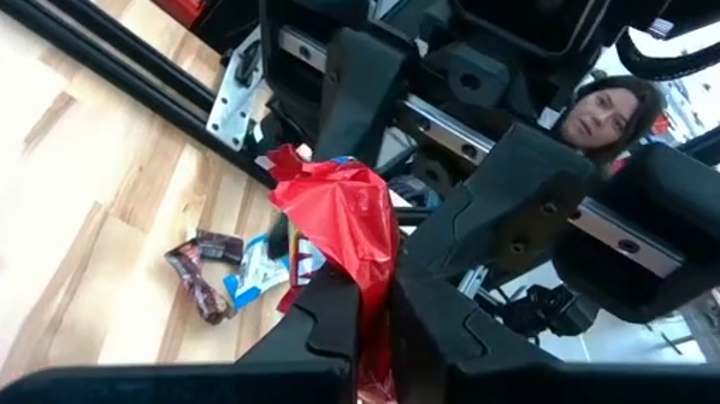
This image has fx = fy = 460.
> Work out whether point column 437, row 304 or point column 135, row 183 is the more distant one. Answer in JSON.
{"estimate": "point column 135, row 183"}
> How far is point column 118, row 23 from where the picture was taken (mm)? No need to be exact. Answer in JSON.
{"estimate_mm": 500}
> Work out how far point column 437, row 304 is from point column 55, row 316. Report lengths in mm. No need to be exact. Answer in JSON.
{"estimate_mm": 356}
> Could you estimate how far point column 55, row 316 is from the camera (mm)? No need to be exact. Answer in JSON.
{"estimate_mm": 331}
